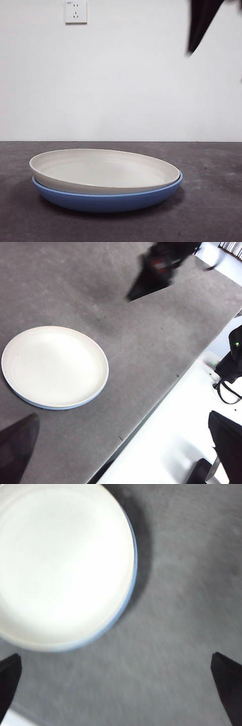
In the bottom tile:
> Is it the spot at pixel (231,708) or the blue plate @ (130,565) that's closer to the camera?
The spot at pixel (231,708).
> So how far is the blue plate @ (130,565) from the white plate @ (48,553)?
~10.9 cm.
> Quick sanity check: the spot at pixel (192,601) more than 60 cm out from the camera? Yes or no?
No.
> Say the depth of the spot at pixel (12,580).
~32.4 cm.
